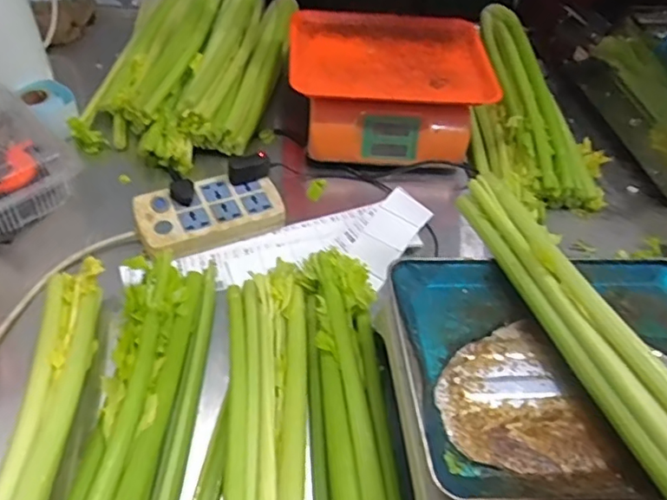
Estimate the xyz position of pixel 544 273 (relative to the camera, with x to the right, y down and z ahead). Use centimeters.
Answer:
(20.1, 2.2, 55.3)

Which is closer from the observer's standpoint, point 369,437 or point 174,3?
point 369,437

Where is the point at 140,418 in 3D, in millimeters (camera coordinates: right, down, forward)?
(-177, 155, 525)

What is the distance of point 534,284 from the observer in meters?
0.55

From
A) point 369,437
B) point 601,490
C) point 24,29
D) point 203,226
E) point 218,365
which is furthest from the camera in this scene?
point 24,29

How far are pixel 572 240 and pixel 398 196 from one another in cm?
24.4

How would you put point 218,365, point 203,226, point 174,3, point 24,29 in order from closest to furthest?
point 218,365, point 203,226, point 24,29, point 174,3

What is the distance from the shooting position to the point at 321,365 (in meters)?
0.58

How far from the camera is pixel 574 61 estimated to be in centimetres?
103.0

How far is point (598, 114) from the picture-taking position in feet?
3.12

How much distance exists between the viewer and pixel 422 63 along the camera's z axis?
2.748 feet

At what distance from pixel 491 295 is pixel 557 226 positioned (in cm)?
28.4

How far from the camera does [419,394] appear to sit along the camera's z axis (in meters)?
0.49

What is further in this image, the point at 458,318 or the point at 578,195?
the point at 578,195

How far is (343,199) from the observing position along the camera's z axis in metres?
0.81

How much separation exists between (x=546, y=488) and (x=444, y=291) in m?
0.20

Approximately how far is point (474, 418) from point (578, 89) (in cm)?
72.2

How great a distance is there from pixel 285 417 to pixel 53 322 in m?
0.26

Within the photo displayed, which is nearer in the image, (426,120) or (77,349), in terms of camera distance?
(77,349)

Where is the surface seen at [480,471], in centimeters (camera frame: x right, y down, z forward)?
(11.5, 17.5, 46.4)

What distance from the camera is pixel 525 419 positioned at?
0.50 metres

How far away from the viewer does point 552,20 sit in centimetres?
102.1

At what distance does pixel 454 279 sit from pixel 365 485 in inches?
8.49
